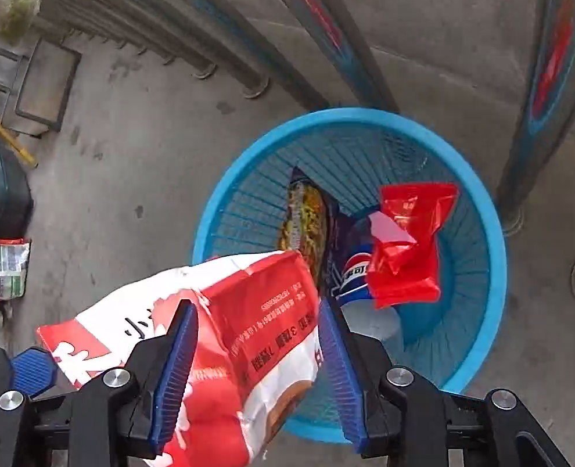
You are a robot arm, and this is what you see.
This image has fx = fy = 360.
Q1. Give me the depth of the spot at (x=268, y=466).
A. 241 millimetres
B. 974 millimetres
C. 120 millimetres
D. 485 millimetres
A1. D

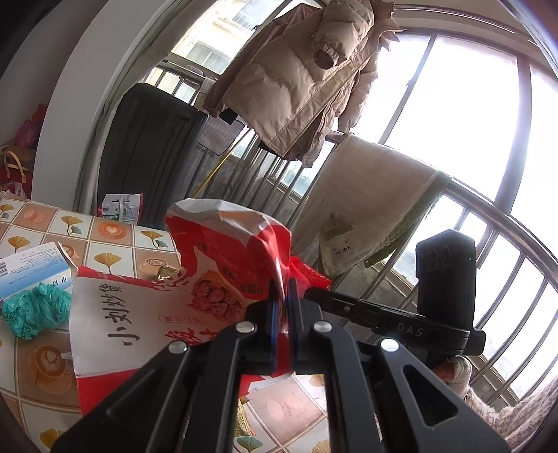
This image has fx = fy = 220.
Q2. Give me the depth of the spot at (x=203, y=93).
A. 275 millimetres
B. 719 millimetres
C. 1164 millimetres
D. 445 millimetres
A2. C

